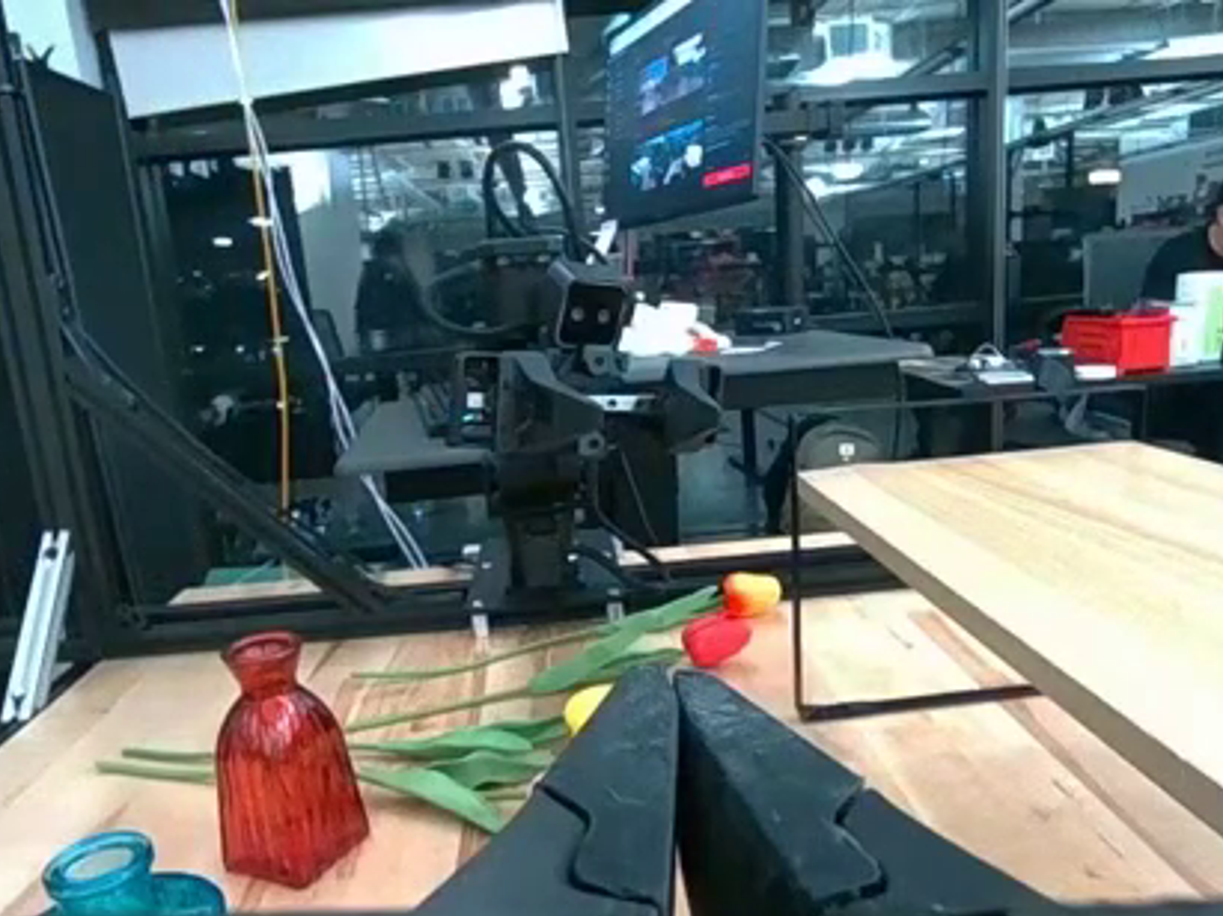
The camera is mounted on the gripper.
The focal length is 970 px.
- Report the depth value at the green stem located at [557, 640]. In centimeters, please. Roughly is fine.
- 73cm
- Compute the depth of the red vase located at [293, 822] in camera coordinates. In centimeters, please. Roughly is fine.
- 45cm
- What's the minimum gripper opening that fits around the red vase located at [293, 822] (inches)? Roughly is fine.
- 2in
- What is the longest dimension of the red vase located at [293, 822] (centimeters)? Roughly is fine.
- 12cm
